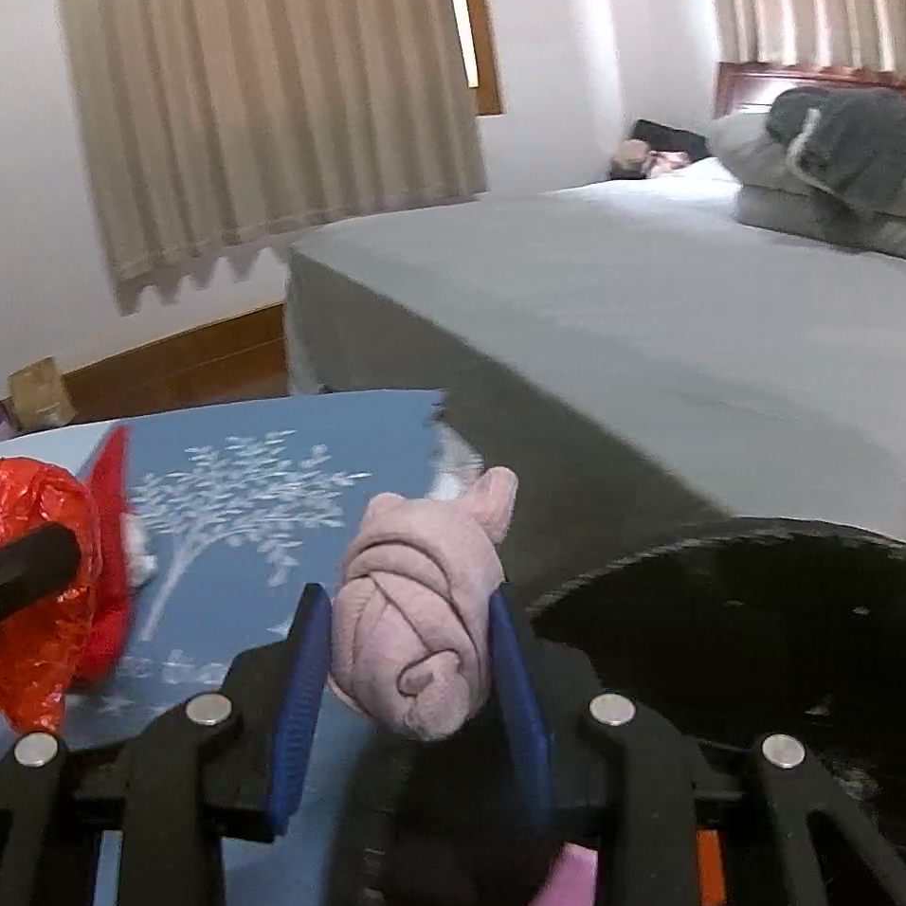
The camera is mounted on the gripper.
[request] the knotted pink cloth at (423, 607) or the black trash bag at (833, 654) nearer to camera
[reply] The knotted pink cloth
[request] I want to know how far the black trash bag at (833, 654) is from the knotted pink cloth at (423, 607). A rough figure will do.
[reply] 10 in
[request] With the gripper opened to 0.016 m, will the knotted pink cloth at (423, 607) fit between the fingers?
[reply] No
